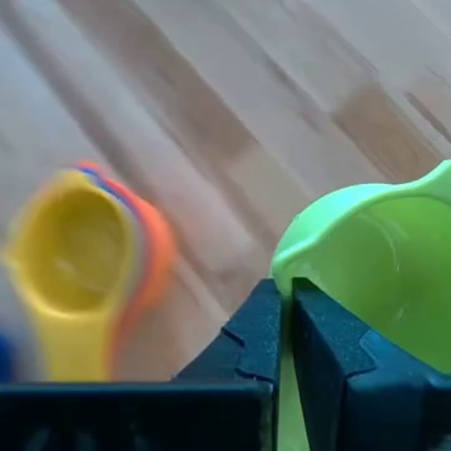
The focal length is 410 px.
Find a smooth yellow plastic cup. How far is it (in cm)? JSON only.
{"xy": [68, 252], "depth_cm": 23.8}
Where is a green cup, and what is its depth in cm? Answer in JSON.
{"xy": [393, 244], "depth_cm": 12.9}
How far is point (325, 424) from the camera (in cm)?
7.1
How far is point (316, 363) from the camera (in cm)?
7.5
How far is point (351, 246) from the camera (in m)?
0.13
